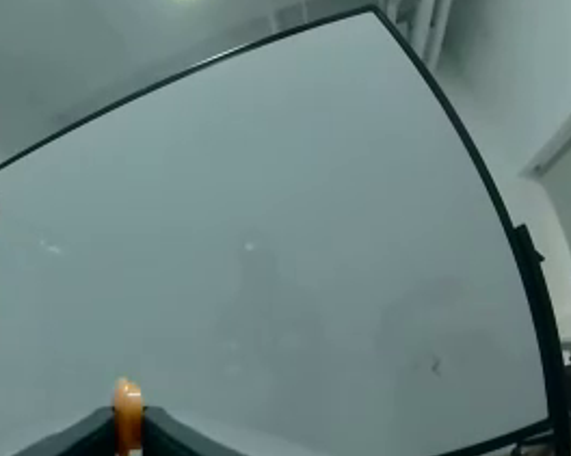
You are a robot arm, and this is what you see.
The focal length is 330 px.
Looking at the magnet near (126,420) and the point at (37,39), the one further back is the point at (37,39).
The distance between the lens and the point at (204,228) is 62.5 centimetres.
The camera is separated from the bare whiteboard near (254,282) by 58.8 centimetres.
